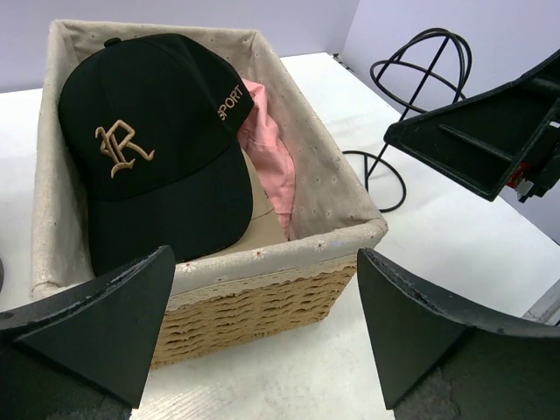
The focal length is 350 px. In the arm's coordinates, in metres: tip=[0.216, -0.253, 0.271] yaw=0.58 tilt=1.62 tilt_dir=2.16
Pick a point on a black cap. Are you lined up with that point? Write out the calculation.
Black cap: at (154, 108)
Where the gripper would land if lowered straight down: (217, 400)
Error right in the picture ≈ -0.092 m
Error up in the picture ≈ 0.173 m
Picture right, in the arm's axes = (cos(yaw), sin(yaw)) = (cos(0.58), sin(0.58)) = (0.836, 0.548)
Picture up, in the arm's axes = (-sin(yaw), cos(yaw)) = (-0.548, 0.836)
Move = error right * picture right + error up * picture up = -0.092 * (0.836, 0.548) + 0.173 * (-0.548, 0.836) = (-0.172, 0.094) m
New position = tip + move = (0.216, -0.253) + (-0.172, 0.094) = (0.044, -0.159) m
Length of the move = sqrt((-0.172)^2 + 0.094^2) = 0.196 m
Lined up (within 0.02 m)? 0.196 >= 0.02, so no
